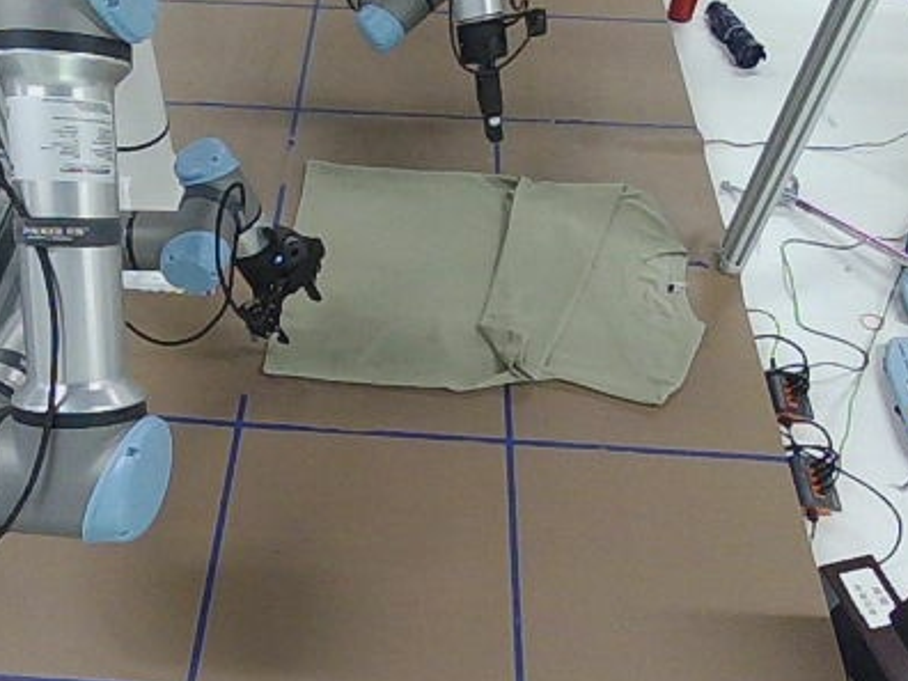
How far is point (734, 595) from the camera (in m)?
1.10
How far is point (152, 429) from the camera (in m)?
0.74
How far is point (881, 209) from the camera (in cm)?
169.9
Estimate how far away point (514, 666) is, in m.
1.04
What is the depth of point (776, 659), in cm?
104.6
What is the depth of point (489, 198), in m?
1.55
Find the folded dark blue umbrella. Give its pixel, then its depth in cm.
(744, 47), 196.6 cm
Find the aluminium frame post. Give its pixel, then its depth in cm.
(732, 244), 138.3 cm
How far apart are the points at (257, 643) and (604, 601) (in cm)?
44.5
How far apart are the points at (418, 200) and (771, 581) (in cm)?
88.0
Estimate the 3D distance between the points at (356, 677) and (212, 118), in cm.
119.1
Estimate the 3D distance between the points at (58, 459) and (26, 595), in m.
0.45
